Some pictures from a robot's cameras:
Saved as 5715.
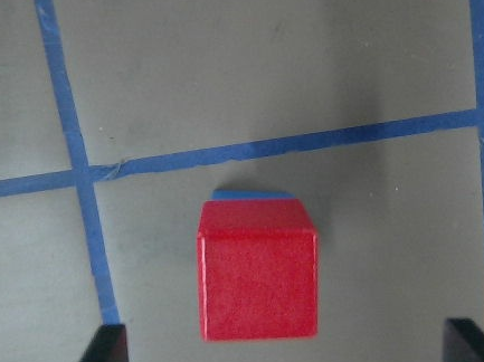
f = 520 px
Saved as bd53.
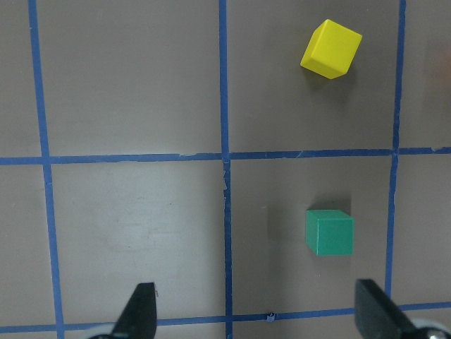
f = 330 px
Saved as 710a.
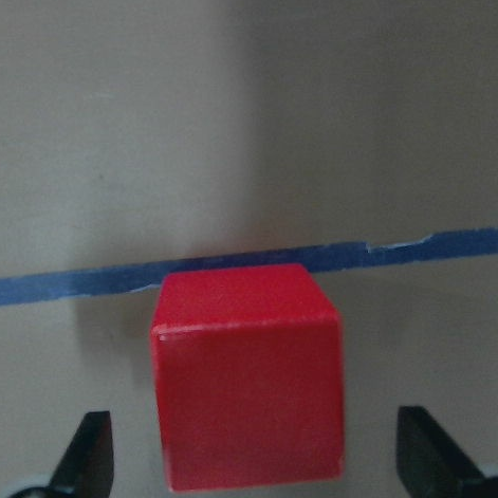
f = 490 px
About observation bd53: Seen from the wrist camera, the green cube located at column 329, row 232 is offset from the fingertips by 11.7 cm right.
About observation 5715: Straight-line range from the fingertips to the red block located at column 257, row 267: 5.0 cm.
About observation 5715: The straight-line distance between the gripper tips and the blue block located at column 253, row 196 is 14.0 cm.
